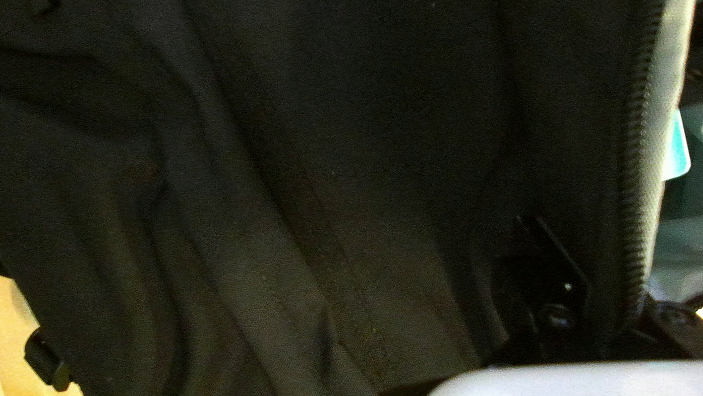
- true distance point (644, 115) to point (107, 275): 10.7 inches
- which farther point (644, 115) or point (326, 72): Point (326, 72)
- 3D dist point (326, 72) to point (618, 352): 7.1 inches
- farther of point (618, 352) and point (159, 302): Point (159, 302)
- sensor-to-point (245, 381) distance: 11.3 inches
- point (107, 275) distance from lens: 11.3 inches
- point (215, 193) camera depth: 10.4 inches
- point (215, 193)–point (245, 381) distance: 4.3 inches
